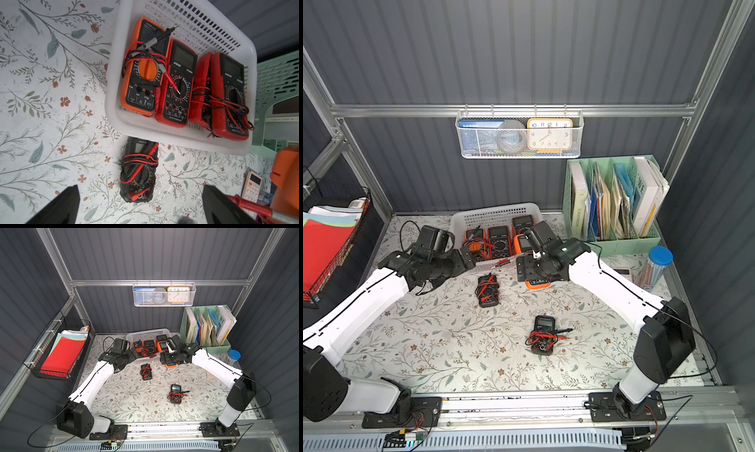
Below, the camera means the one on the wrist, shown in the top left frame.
To grasp the basket @ 175,140, the jaws have to slide right.
Projected onto the approach axis, the distance from the fingertips to the black multimeter @ 138,169 comes to 121 millimetres.
